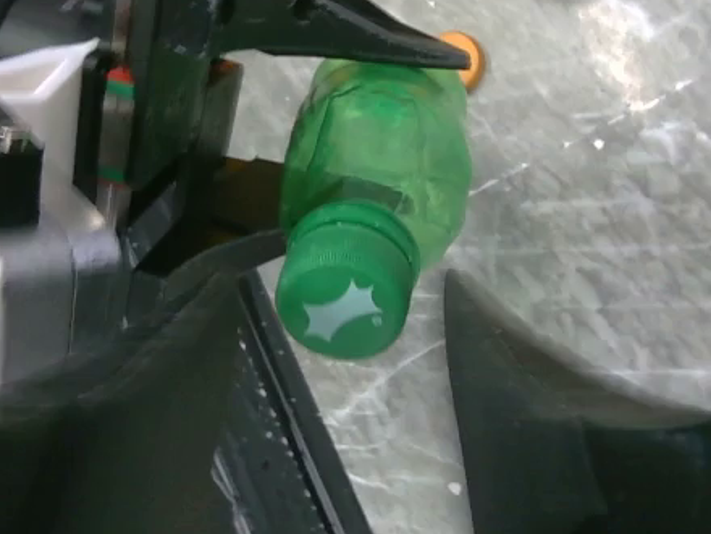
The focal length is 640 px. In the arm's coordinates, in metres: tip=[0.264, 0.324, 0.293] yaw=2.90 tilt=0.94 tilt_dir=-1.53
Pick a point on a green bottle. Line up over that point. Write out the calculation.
Green bottle: at (375, 161)
Where the gripper would land: (338, 285)
Error right in the picture ≈ 0.003 m
Error up in the picture ≈ 0.031 m
Picture right, in the arm's axes = (cos(yaw), sin(yaw)) = (cos(2.90), sin(2.90)) = (-0.971, 0.239)
Picture up, in the arm's axes = (-sin(yaw), cos(yaw)) = (-0.239, -0.971)
Move = error right × picture right + error up × picture up = 0.003 × (-0.971, 0.239) + 0.031 × (-0.239, -0.971) = (-0.010, -0.029) m
New position = tip + move = (0.264, 0.324) + (-0.010, -0.029) = (0.254, 0.295) m
Distance to move = √((-0.010)² + (-0.029)²) = 0.031 m
Lined up before the move (within 0.02 m)? 0.031 ≥ 0.02, so no
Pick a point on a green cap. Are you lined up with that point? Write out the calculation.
Green cap: at (351, 271)
Where the gripper would land: (338, 285)
Error right in the picture ≈ 0.010 m
Error up in the picture ≈ 0.005 m
Picture right, in the arm's axes = (cos(yaw), sin(yaw)) = (cos(2.90), sin(2.90)) = (-0.971, 0.239)
Picture up, in the arm's axes = (-sin(yaw), cos(yaw)) = (-0.239, -0.971)
Move = error right × picture right + error up × picture up = 0.010 × (-0.971, 0.239) + 0.005 × (-0.239, -0.971) = (-0.011, -0.002) m
New position = tip + move = (0.264, 0.324) + (-0.011, -0.002) = (0.253, 0.322) m
Distance to move = √((-0.011)² + (-0.002)²) = 0.011 m
Lined up (within 0.02 m)? 0.011 < 0.02, so yes
